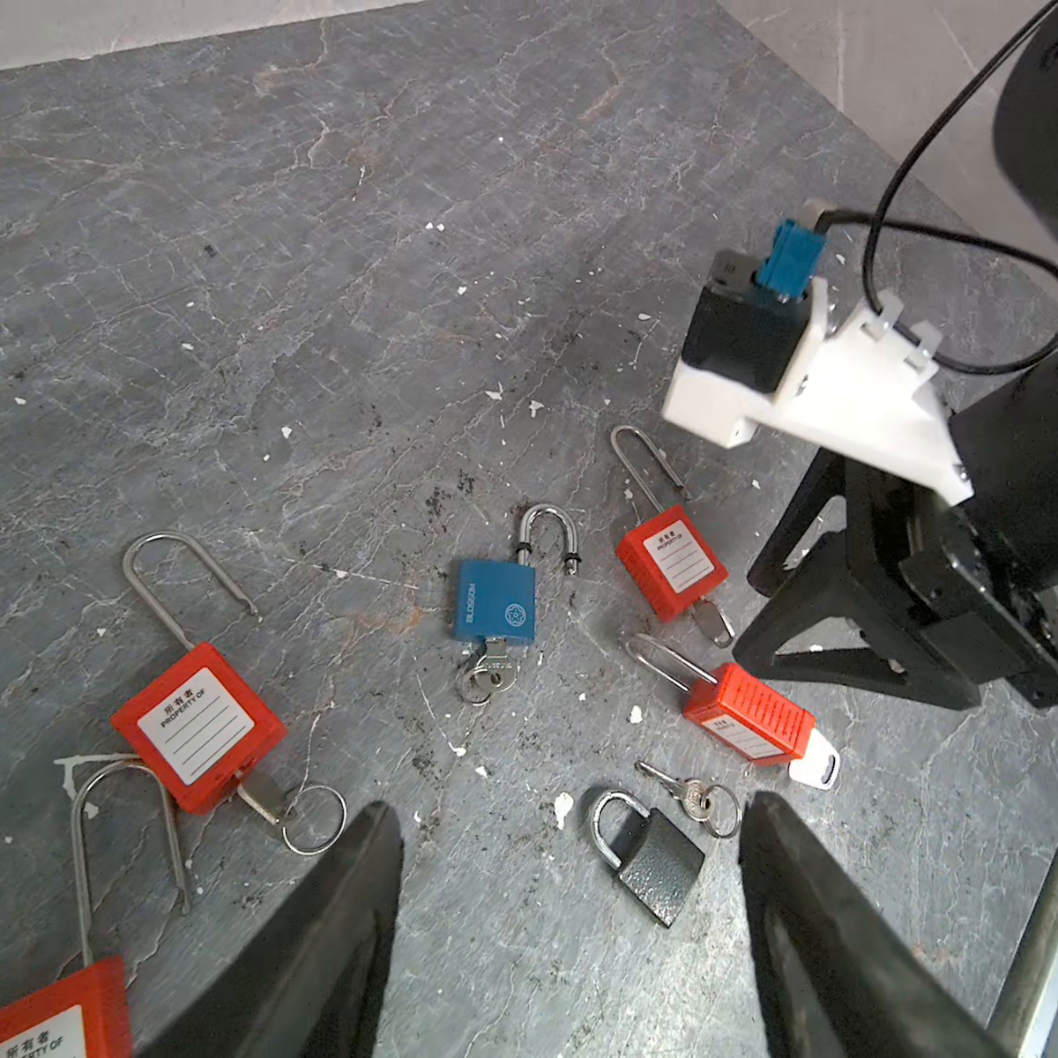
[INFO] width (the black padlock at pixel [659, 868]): 1.2 in
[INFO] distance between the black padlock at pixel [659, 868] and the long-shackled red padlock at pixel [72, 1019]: 7.8 in
